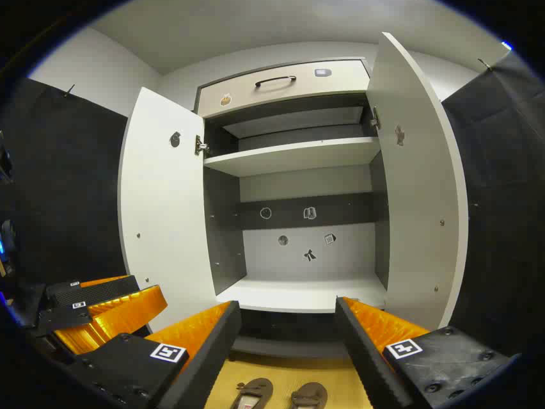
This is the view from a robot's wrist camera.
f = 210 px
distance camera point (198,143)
0.526 m
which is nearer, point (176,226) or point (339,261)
point (176,226)
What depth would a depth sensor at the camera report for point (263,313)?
0.701 m
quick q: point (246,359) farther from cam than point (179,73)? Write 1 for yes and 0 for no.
0
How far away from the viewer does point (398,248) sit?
0.345 m
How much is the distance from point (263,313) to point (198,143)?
0.727 m
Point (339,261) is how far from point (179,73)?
2.281 m
